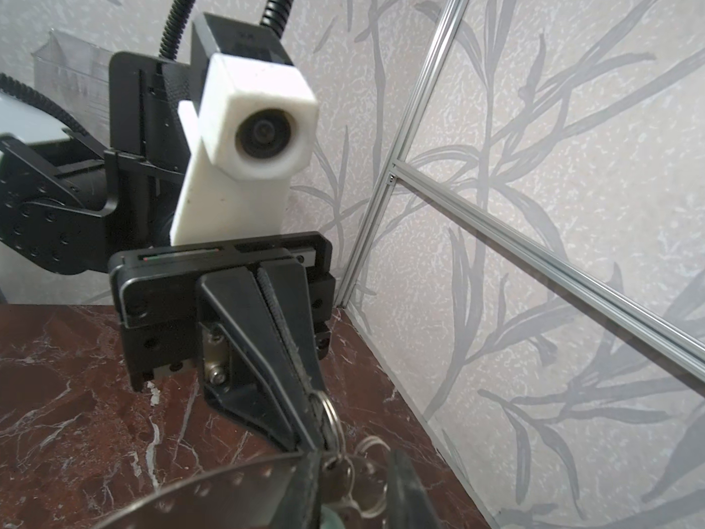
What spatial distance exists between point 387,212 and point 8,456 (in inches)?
30.56

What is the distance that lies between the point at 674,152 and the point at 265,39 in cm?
55.6

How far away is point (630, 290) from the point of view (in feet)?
1.53

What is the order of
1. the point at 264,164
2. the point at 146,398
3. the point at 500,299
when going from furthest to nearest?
the point at 500,299
the point at 146,398
the point at 264,164

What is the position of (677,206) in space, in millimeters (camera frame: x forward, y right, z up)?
(437, 415, 69)

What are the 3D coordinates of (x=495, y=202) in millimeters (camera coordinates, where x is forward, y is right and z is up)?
(641, 268, 108)

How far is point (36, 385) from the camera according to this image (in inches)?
18.63

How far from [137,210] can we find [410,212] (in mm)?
669

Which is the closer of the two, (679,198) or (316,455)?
(316,455)

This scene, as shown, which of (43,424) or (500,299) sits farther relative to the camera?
(500,299)

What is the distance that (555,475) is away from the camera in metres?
0.52

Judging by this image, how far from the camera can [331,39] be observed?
0.67m

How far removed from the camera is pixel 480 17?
0.69 meters

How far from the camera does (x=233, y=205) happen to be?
0.481 feet

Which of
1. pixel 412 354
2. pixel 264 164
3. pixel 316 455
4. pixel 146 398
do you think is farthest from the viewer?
pixel 412 354

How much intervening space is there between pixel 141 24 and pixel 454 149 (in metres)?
0.59

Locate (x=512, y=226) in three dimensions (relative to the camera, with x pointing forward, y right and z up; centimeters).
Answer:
(61.2, 28.6, 6.3)

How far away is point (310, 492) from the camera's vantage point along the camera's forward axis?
0.244 ft

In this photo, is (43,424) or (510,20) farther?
(510,20)

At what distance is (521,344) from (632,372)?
0.506 feet

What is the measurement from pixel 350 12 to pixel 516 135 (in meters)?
0.39

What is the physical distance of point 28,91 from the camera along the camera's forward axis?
0.729 feet

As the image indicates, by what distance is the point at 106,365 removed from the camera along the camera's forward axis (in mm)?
539
